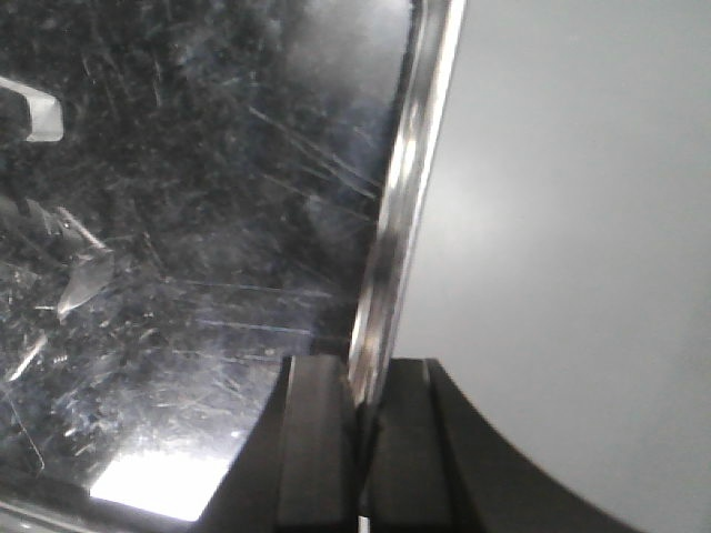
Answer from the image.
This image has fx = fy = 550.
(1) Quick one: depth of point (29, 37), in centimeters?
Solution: roughly 14.9 centimeters
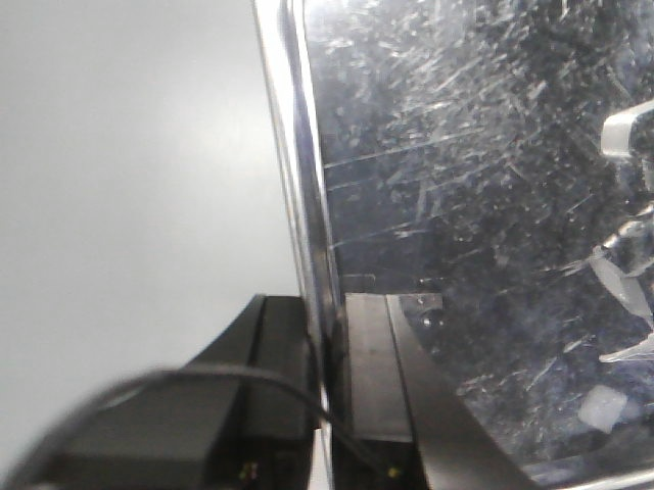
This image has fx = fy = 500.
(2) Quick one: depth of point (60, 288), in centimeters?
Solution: roughly 110.4 centimeters
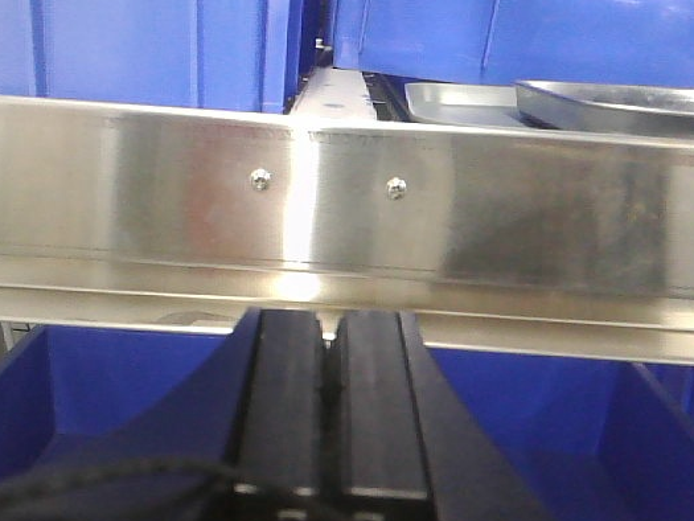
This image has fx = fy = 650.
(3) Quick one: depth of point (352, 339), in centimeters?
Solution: roughly 10.6 centimeters
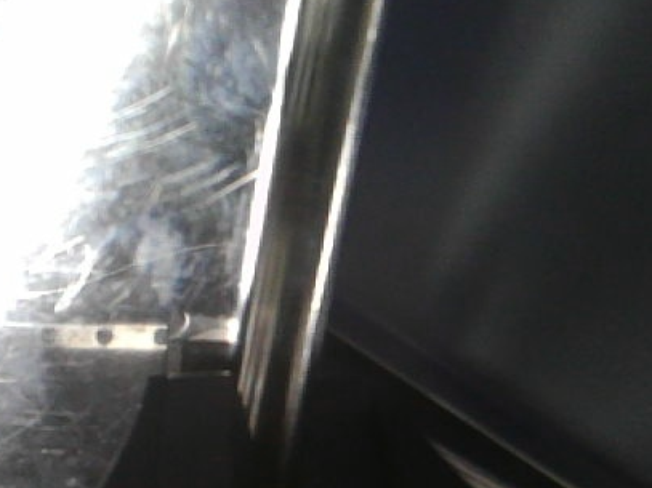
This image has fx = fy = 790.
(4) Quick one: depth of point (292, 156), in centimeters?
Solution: roughly 12.3 centimeters
